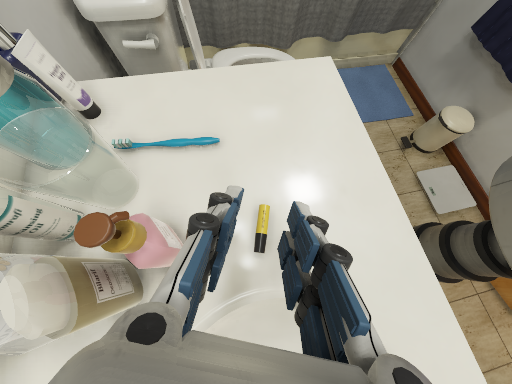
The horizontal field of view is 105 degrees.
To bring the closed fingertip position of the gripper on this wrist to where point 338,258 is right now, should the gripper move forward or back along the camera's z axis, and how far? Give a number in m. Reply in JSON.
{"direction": "back", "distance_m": 0.055}

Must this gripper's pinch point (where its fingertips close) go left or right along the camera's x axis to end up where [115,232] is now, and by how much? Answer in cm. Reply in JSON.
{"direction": "left", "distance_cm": 11.0}

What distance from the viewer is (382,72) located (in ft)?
5.40

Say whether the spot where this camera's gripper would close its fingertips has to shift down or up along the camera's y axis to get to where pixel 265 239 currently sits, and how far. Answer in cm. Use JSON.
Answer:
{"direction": "down", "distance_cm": 3.3}

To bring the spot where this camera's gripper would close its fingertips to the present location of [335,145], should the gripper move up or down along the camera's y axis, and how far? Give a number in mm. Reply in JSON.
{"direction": "up", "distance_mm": 109}

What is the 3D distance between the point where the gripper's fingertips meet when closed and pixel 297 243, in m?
0.03

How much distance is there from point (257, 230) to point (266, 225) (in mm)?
14

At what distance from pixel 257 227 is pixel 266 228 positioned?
12mm

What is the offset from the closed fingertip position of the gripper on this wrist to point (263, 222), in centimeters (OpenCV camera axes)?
(0.6, 1.2, 11.9)

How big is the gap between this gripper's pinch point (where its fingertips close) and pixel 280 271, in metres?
0.14

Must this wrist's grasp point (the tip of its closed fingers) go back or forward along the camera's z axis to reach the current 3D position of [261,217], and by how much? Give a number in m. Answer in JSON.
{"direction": "forward", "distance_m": 0.122}

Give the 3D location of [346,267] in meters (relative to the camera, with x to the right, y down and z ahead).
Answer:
(0.042, 0.035, 0.091)

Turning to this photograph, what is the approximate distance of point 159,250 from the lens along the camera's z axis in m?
0.18

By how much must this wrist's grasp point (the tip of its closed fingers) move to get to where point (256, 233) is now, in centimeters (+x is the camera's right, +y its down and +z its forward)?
(-0.3, 2.6, 11.7)

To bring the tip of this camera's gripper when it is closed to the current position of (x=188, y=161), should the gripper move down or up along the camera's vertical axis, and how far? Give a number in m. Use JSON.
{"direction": "up", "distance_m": 0.077}

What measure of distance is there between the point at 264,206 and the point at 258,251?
61mm

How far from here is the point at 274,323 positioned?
0.33 metres

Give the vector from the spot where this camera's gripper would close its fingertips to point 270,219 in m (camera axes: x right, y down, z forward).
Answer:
(0.017, 0.010, 0.137)

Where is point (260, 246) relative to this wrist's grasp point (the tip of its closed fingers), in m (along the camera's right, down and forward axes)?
(0.002, 0.041, 0.108)

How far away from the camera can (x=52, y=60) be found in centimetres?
25.0
